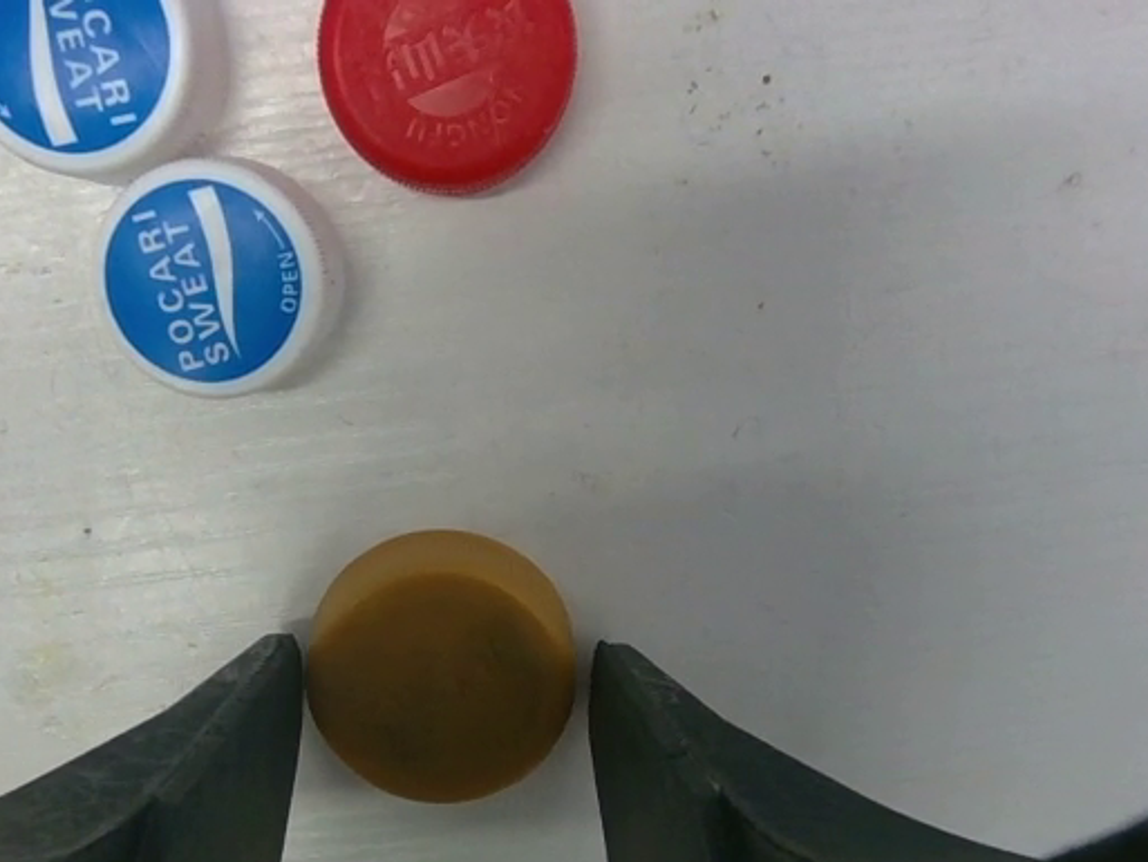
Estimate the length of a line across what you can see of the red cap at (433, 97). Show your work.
True size ≈ 3.0 cm
Endpoints: (327, 97), (569, 97)
Apparent size = 569 - 327 = 242 px
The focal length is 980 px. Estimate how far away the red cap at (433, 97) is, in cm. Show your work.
Distance = focal length * true size / apparent size = 980 * 3.0 / 242 = 12.1 cm
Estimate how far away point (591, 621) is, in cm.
14.8
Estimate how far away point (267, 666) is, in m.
0.128
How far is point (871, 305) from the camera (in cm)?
13.3
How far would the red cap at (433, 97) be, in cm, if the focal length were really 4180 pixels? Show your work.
Distance = focal length * true size / apparent size = 4180 * 3.0 / 242 = 51.8 cm
